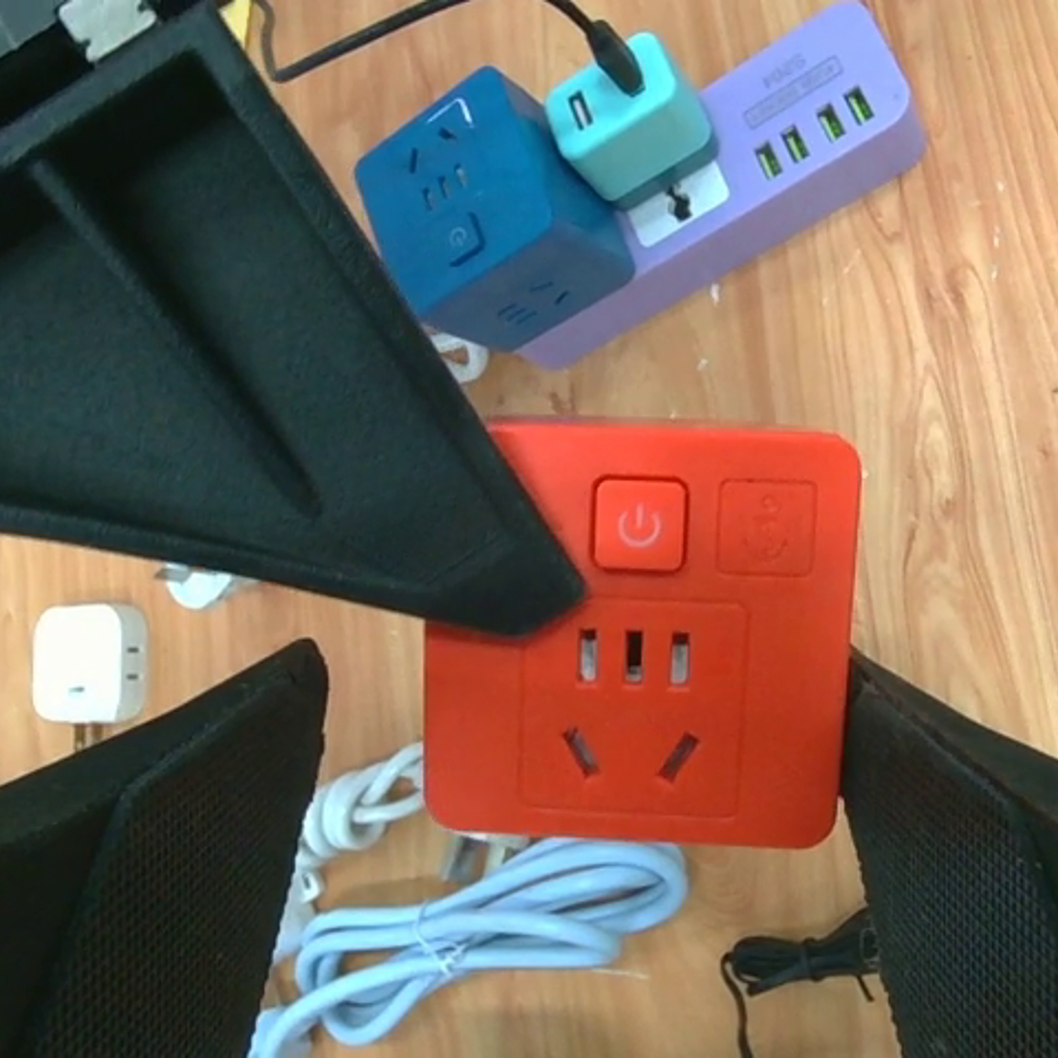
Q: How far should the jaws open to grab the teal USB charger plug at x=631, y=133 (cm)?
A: Maybe 4.2 centimeters.
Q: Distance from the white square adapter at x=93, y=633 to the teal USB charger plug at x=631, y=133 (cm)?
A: Best guess: 34.6 centimeters.
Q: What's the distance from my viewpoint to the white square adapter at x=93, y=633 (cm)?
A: Around 45.7 centimeters.
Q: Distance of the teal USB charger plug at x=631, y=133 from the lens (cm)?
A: 28.4 centimeters.
